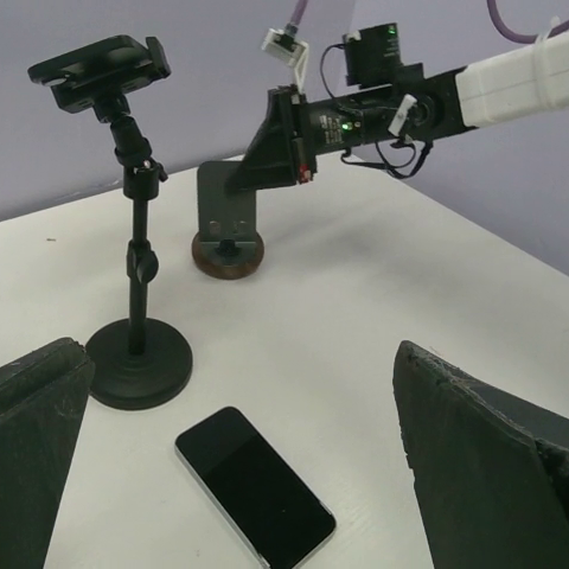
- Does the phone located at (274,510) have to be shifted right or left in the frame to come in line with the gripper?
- Left.
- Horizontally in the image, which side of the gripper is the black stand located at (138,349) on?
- Left.
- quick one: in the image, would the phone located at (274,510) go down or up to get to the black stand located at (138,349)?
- Up.
